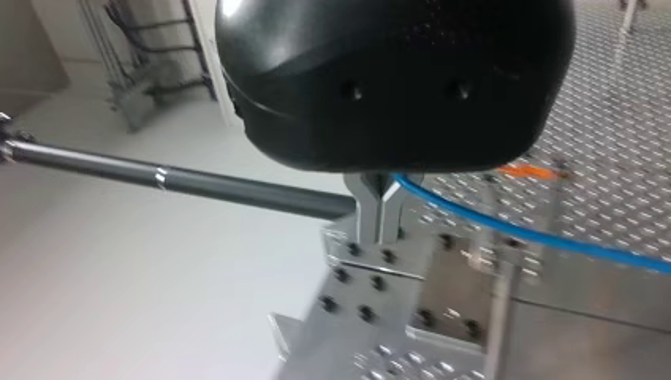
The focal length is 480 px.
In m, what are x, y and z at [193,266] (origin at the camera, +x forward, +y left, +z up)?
(1.427, 0.431, -0.196)

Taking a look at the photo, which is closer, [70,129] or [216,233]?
[216,233]

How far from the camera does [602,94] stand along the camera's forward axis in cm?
57.1

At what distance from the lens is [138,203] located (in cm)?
169.4

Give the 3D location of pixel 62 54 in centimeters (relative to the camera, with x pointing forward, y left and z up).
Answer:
(243.0, 139.4, 73.5)

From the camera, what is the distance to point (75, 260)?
1488 millimetres

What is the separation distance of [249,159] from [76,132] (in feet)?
2.906

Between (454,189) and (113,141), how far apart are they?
193.0 centimetres

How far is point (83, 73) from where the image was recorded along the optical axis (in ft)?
8.045

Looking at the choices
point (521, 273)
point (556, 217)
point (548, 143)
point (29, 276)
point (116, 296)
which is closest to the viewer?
point (521, 273)

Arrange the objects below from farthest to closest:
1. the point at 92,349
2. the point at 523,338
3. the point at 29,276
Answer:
1. the point at 29,276
2. the point at 92,349
3. the point at 523,338

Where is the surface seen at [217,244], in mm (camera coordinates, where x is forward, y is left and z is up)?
(1493, 378, -136)

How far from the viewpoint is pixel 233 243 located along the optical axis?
1.492 m

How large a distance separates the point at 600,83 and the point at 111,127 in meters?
2.056

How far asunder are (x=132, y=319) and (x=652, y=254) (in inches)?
49.03

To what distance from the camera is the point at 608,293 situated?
34.2 centimetres

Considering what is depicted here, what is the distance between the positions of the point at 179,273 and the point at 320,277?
41.8 centimetres

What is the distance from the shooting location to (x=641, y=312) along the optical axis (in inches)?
12.87

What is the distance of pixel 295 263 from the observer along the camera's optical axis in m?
1.407

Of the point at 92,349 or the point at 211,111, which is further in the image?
the point at 211,111

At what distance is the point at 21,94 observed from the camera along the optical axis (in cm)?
233.0

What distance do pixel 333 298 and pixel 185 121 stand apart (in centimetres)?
193.1

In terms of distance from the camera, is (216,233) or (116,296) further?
(216,233)
